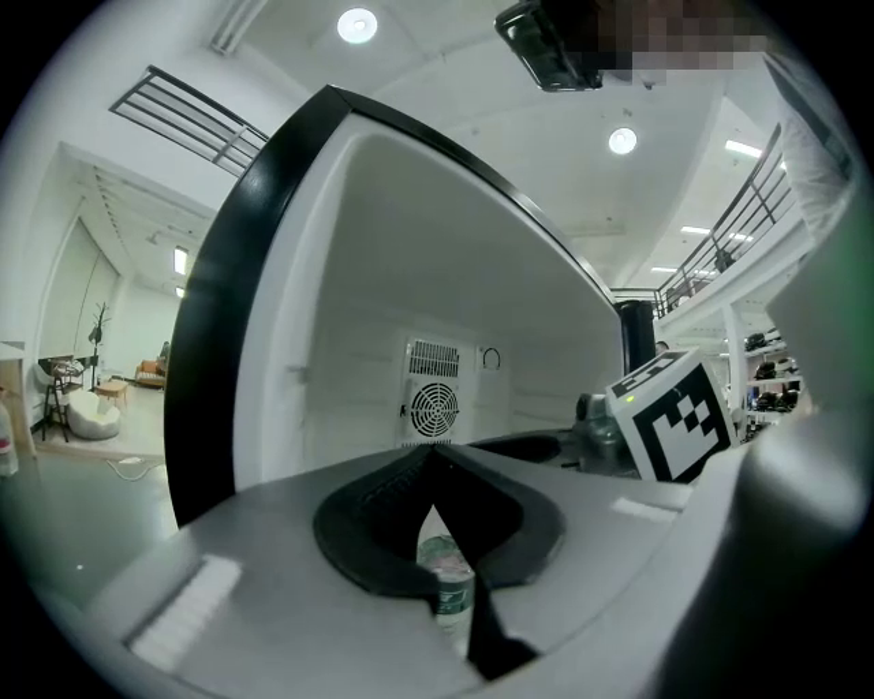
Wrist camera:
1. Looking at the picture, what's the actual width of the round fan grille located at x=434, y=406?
7.9 centimetres.
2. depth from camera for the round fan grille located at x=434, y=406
29.7 centimetres.
